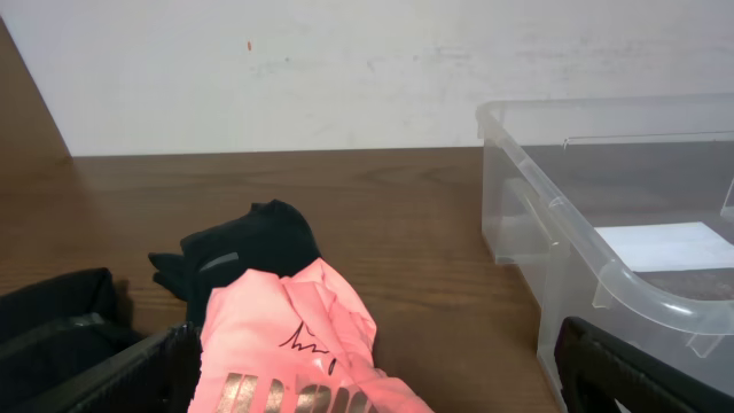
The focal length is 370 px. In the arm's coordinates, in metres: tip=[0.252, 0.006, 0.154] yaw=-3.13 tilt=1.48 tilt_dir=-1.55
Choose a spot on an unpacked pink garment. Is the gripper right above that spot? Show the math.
Unpacked pink garment: at (289, 326)
Spot straight below the gripper: below the image
Offset right in the image ≈ -0.052 m
Offset up in the image ≈ 0.097 m
Image right, in the arm's axes = (cos(yaw), sin(yaw)) = (cos(-3.13), sin(-3.13)) = (-1.000, -0.012)
Image up, in the arm's axes = (-sin(yaw), cos(yaw)) = (0.012, -1.000)
Move = offset right × image right + offset up × image up = -0.052 × (-1.000, -0.012) + 0.097 × (0.012, -1.000) = (0.053, -0.096) m
Target = tip + move = (0.252, 0.006) + (0.053, -0.096) = (0.305, -0.090) m
Distance to move = √(0.053² + (-0.096)²) = 0.110 m
Lined up (within 0.02 m)? 0.110 ≥ 0.02, so no
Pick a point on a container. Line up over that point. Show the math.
Container: at (617, 171)
Spot straight below the gripper: below the image
Offset right in the image ≈ 0.263 m
Offset up in the image ≈ 0.296 m
Image right, in the arm's axes = (cos(yaw), sin(yaw)) = (cos(-3.13), sin(-3.13)) = (-1.000, -0.012)
Image up, in the arm's axes = (-sin(yaw), cos(yaw)) = (0.012, -1.000)
Move = offset right × image right + offset up × image up = 0.263 × (-1.000, -0.012) + 0.296 × (0.012, -1.000) = (-0.259, -0.299) m
Target = tip + move = (0.252, 0.006) + (-0.259, -0.299) = (-0.007, -0.293) m
Distance to move = √((-0.259)² + (-0.299)²) = 0.396 m
Lined up before the move (within 0.02 m)? 0.396 ≥ 0.02, so no
